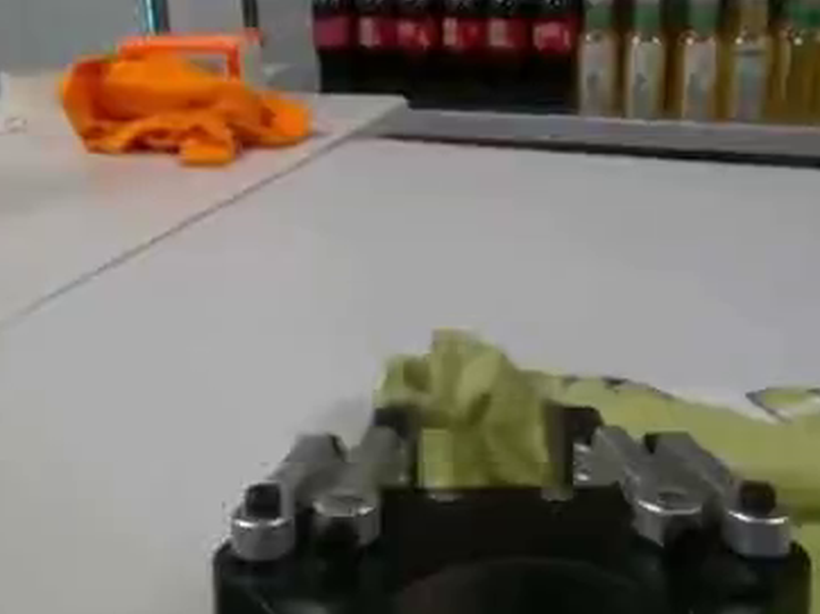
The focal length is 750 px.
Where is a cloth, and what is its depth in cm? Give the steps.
Position in the image: (146, 103)
Edges: (61, 93), (308, 126)
Size in pixels = sqrt((308 - 61)**2 + (126 - 93)**2) = 249 px
Actual size ~ 23.9 cm
Distance from the camera = focal length * actual size / size in pixels = 750 * 23.9 / 249 = 72.0 cm
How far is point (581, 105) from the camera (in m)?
1.155
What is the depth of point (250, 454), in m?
0.264
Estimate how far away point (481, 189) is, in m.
0.569
